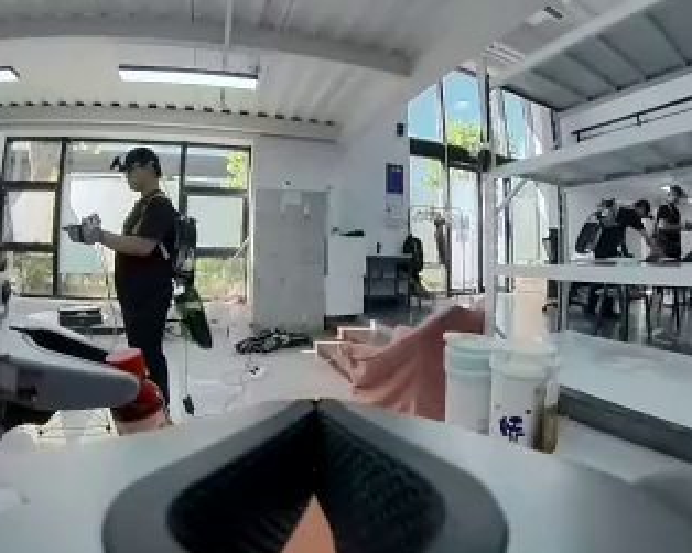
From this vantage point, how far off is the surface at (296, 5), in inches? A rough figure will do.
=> 74 inches
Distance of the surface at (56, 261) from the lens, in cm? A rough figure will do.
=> 328 centimetres
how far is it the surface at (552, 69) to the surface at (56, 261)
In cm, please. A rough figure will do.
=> 502 centimetres
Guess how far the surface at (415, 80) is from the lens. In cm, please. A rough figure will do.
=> 257 centimetres
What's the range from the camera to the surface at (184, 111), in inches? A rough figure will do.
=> 136 inches
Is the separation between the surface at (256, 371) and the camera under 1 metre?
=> No
